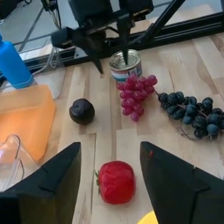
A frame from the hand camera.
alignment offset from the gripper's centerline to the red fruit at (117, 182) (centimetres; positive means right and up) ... +2.6, -14.6
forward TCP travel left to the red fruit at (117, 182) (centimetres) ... 15.4
